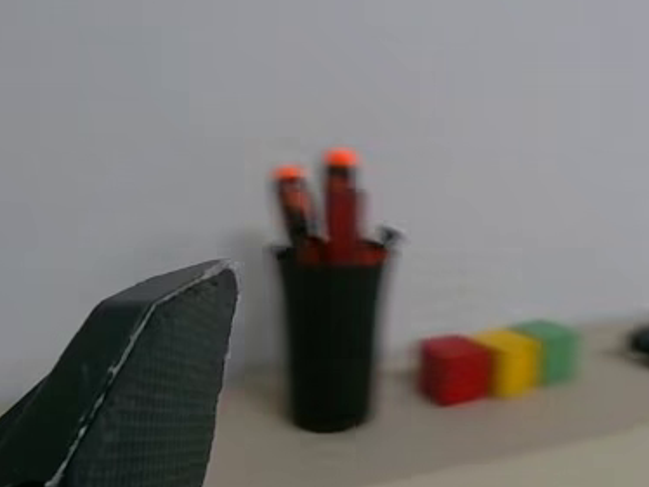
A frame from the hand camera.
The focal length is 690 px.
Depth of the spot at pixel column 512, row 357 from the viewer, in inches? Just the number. 20.5
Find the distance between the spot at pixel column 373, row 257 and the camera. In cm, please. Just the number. 45.5
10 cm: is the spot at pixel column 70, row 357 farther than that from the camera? nope
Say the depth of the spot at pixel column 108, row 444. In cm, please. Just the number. 6.6
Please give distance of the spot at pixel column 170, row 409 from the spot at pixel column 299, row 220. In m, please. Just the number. 0.380
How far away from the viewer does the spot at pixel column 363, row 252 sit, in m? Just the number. 0.452
